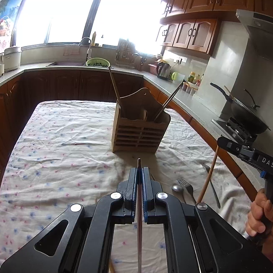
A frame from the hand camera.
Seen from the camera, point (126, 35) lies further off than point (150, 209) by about 154 centimeters.
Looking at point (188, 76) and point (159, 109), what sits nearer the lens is point (159, 109).
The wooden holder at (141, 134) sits 36 centimeters from the camera.
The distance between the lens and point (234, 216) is 26 centimeters.
